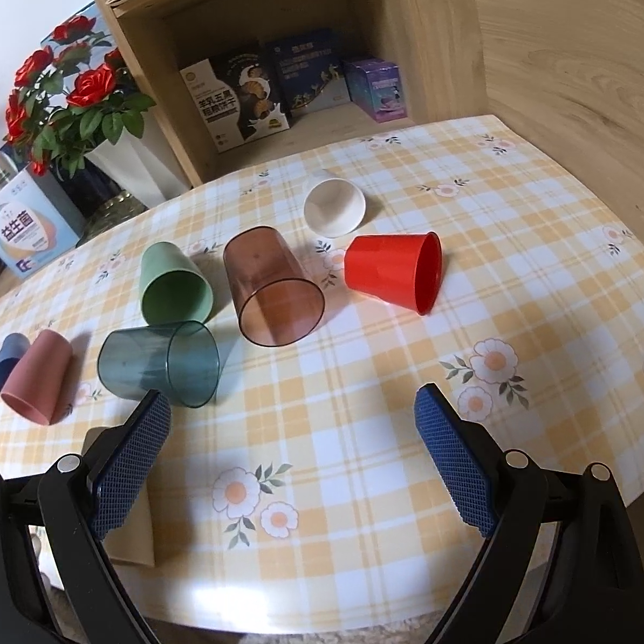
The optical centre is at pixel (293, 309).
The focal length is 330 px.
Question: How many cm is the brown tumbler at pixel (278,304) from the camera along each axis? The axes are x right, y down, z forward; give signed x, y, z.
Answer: (-0.9, -0.1, 25.6)

